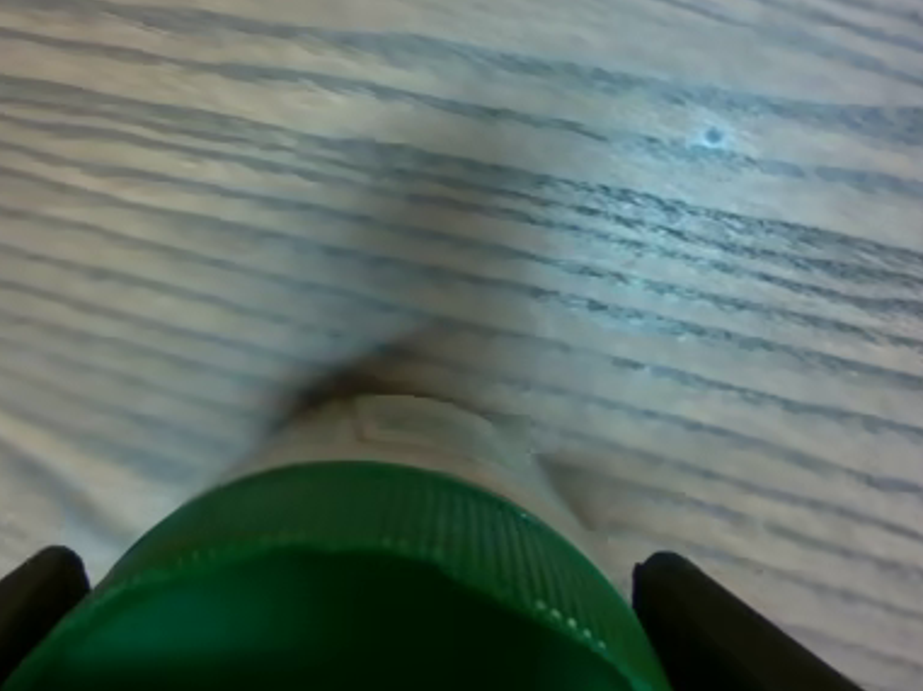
Judging by the wrist camera, the tool tip reaches alignment with the green-capped bottle located at (354,585) by moving up.
